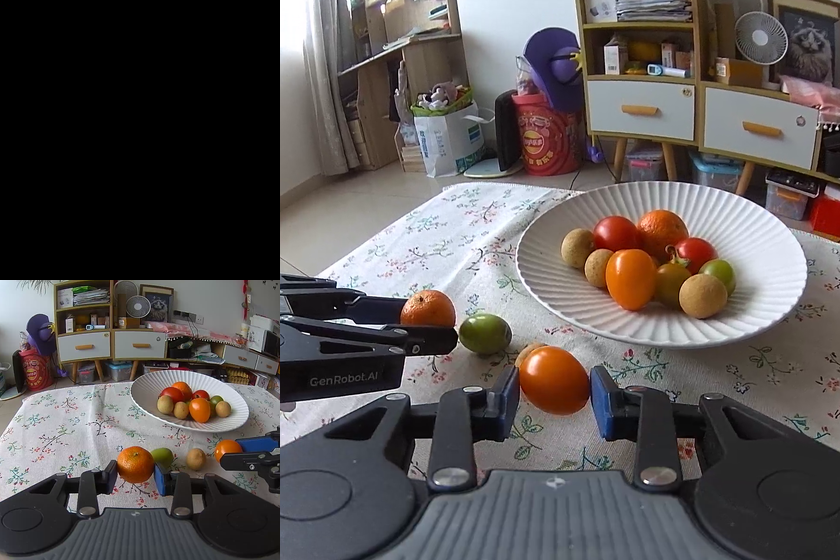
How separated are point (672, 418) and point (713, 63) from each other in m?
1.162

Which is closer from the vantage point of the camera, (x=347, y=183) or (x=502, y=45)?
(x=502, y=45)

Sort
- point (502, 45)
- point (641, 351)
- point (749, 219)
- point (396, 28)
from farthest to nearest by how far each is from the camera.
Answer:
point (396, 28) → point (502, 45) → point (749, 219) → point (641, 351)

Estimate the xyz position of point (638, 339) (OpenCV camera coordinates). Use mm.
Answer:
(38, 29, 167)

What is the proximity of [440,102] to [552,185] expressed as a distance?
2.167ft

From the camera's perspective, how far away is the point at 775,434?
0.064m

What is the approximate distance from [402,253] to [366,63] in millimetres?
1874

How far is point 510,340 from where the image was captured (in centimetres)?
22.8

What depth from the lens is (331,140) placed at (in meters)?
1.712

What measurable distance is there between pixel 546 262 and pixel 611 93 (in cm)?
100.2

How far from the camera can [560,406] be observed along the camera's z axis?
0.439 ft

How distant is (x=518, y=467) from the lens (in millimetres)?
162

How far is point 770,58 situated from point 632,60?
476mm

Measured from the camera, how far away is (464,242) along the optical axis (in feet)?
1.174

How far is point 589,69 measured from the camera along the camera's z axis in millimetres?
1035

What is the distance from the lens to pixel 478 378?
0.703 ft

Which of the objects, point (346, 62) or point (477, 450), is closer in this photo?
point (477, 450)

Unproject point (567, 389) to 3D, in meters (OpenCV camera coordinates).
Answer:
(0.003, 0.043, 0.133)

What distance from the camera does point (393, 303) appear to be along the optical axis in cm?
22.6

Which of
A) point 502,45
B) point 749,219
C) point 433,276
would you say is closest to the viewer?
point 749,219

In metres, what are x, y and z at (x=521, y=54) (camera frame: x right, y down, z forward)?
(-0.168, -1.014, 1.336)

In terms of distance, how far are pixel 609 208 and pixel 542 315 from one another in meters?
0.126
